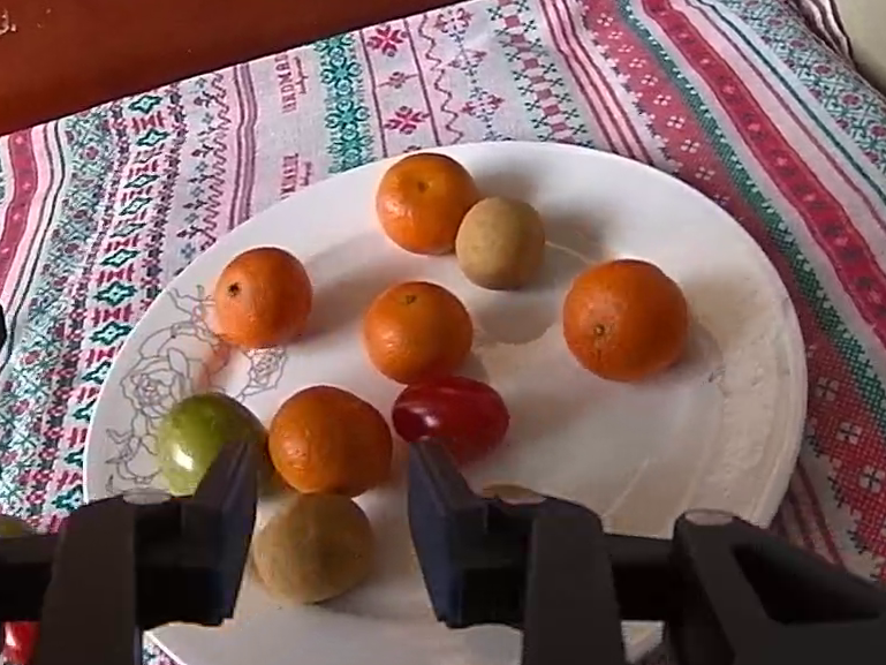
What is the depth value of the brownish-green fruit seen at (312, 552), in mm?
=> 189 mm, roughly.
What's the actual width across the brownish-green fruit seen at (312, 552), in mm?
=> It's about 29 mm across.
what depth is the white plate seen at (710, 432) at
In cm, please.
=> Estimated at 19.4 cm.
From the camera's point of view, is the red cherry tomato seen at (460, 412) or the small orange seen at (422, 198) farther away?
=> The small orange, by depth.
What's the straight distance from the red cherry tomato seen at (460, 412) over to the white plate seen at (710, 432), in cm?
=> Somewhere around 6.4 cm.
